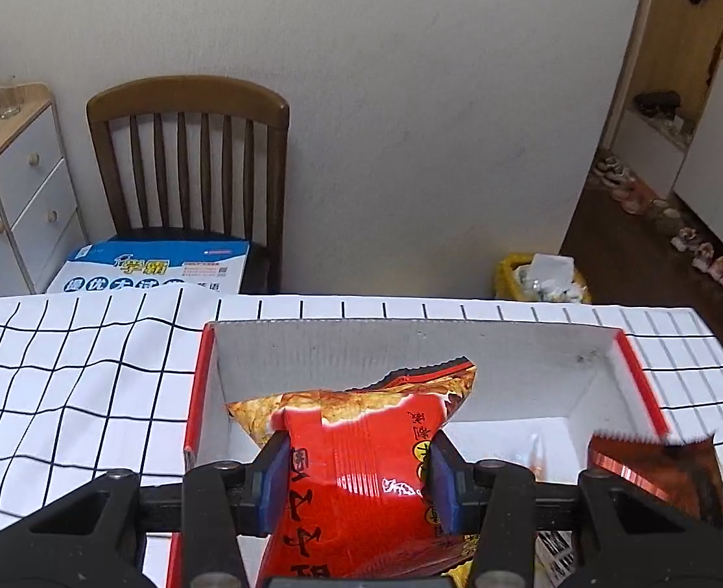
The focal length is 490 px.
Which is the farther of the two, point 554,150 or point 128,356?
point 554,150

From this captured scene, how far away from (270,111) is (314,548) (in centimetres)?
81.4

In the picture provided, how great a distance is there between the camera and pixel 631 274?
1.808 meters

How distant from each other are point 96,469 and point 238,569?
30.0cm

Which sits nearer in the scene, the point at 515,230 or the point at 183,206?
the point at 183,206

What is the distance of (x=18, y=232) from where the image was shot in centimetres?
70.8

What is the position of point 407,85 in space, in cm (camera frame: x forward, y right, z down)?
(93.9, 9.5, -43.2)

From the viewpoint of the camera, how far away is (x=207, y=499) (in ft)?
0.269

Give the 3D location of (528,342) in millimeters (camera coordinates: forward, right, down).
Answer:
(301, 108, 30)

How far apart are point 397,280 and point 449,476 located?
1.190m

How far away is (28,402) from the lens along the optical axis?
321 mm

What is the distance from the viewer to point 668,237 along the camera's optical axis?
80.52 inches

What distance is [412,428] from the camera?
143 mm

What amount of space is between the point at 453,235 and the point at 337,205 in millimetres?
312

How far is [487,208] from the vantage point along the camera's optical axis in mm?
1171

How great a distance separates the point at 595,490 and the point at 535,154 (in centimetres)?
112.5

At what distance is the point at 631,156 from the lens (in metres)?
2.402

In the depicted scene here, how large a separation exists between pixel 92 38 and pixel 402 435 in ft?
3.246

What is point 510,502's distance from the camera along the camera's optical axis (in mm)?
81

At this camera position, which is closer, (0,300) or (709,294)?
(0,300)

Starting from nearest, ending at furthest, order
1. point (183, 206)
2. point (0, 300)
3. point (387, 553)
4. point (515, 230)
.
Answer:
point (387, 553) < point (0, 300) < point (183, 206) < point (515, 230)

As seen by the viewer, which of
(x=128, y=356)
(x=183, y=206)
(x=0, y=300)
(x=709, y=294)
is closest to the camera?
(x=128, y=356)

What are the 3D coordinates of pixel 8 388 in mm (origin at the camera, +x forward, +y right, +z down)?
(327, -301, 75)
